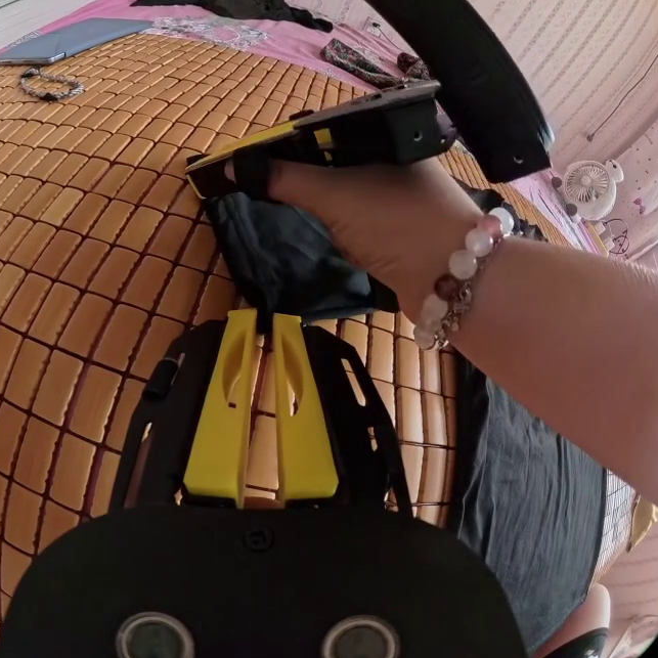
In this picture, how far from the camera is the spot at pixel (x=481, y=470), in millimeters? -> 200 mm.
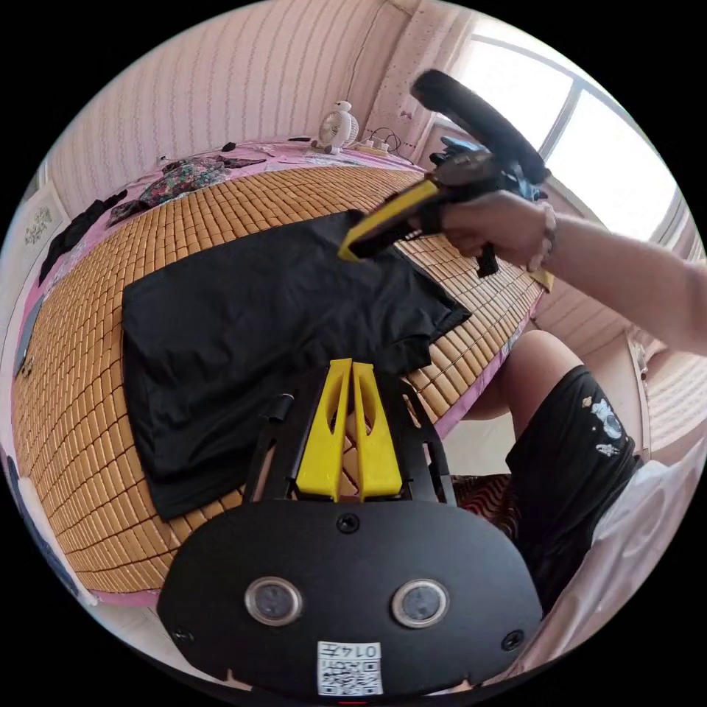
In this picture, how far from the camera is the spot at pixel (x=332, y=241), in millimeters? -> 312 mm.
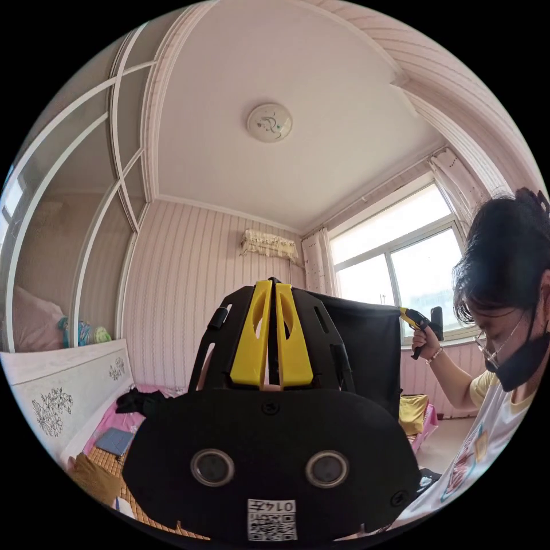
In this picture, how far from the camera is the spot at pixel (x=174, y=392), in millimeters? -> 1254 mm.
